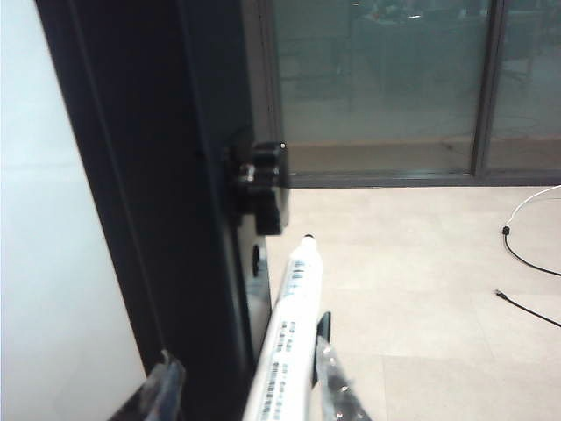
So how far away from us is point (x=285, y=60) in this picture, in m? Roughly is fine.
about 2.0 meters

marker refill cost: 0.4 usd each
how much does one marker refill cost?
0.4 usd

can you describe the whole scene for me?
a white pen-like object with printing along its side points away from the camera near the bottom, with gripper fingers around it. to the left is a tall black post with a black knob, next to a pale white surface. behind them there's a light floor with some cables on the right, and dark-framed glass panels at the back.

Say the depth of point (x=334, y=323). Report lengths in m. Roughly is fine.
about 1.3 meters

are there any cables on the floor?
yes, there are cables lying on the floor on the right.

Give me the range from the camera to the pen @ (x=290, y=342). Report lengths in m. Roughly is fine.
about 0.1 meters

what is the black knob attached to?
it's on the side of the tall black post.

